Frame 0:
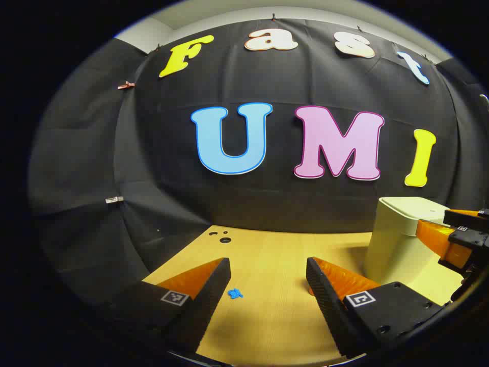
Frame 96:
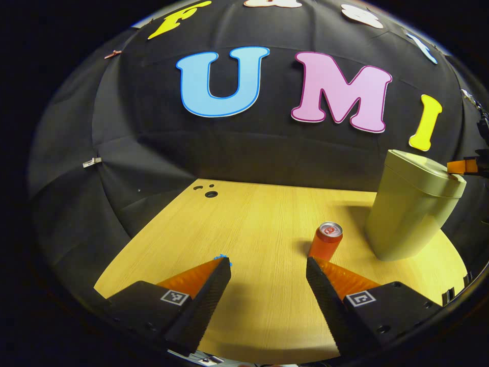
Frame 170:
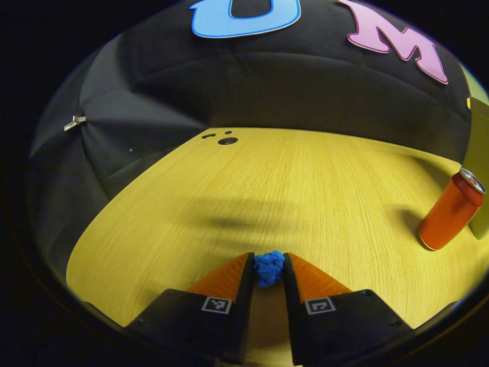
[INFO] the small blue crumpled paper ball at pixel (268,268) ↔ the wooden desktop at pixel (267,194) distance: 5 inches
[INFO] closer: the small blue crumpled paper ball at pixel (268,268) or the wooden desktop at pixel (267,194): the small blue crumpled paper ball
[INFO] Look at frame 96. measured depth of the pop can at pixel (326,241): 11 inches
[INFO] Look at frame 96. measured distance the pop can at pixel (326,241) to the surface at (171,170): 28 inches
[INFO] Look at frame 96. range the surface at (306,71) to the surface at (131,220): 40 inches
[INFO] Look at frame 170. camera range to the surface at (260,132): 18 inches
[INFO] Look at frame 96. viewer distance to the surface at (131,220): 26 inches
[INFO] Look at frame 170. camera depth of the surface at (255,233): 7 inches
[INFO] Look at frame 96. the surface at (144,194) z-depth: 27 inches
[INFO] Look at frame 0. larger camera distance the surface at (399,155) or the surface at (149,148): the surface at (149,148)
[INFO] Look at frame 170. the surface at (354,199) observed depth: 8 inches
